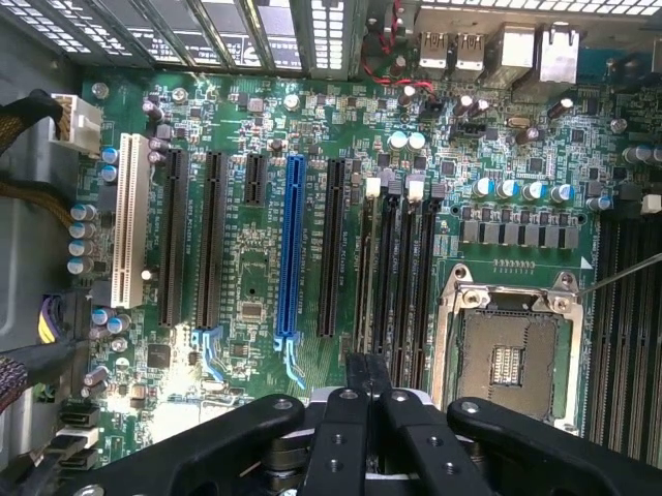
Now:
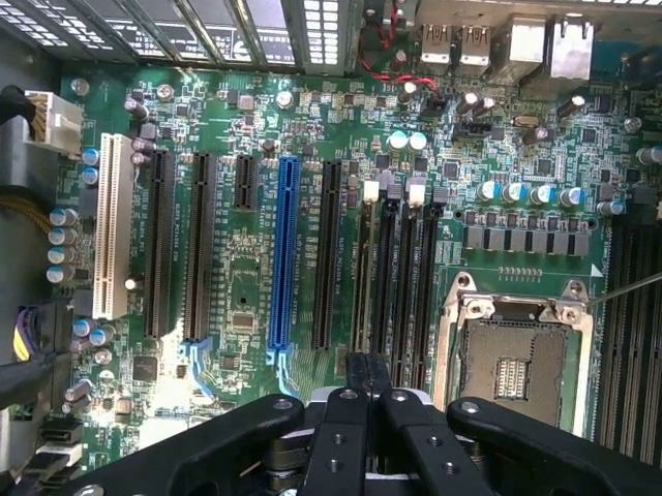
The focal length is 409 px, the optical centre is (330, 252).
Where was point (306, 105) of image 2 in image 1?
[312, 108]
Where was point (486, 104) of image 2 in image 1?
[481, 106]
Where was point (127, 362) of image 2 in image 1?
[142, 349]
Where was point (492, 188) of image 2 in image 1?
[487, 185]
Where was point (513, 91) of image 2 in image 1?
[506, 94]
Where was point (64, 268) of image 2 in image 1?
[84, 260]
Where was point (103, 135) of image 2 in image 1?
[123, 135]
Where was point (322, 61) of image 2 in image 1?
[327, 66]
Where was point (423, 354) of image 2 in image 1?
[422, 342]
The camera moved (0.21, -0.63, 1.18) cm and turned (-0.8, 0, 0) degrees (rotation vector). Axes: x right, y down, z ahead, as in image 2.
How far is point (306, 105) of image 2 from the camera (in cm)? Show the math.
In image 1: (312, 108)
Lens distortion: small
Without the rotation = (312, 108) rotated by (0.8, 0, 0) degrees = (312, 102)
Parallax in x = 312 - 306 = 6 px, too small to triangulate
Depth ≈ 19.6 cm
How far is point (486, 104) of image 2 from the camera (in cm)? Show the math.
In image 1: (481, 106)
Lens distortion: small
Without the rotation = (481, 106) rotated by (0.8, 0, 0) degrees = (482, 100)
Parallax in x = 482 - 486 = -4 px, too small to triangulate
Depth ≈ 18.5 cm
